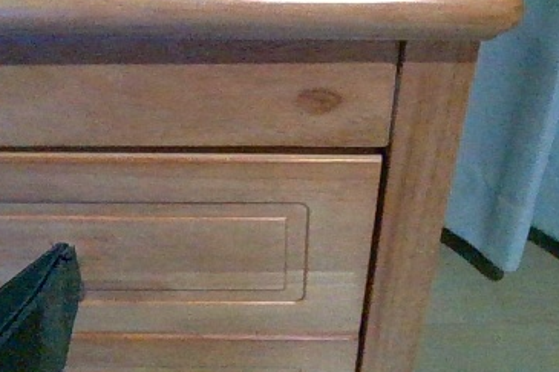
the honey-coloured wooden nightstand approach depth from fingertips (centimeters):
20
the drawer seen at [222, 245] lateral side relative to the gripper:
left
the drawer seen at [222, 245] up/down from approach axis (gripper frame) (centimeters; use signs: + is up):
-17
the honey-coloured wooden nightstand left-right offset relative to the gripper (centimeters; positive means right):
-3
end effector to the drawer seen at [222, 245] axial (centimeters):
21
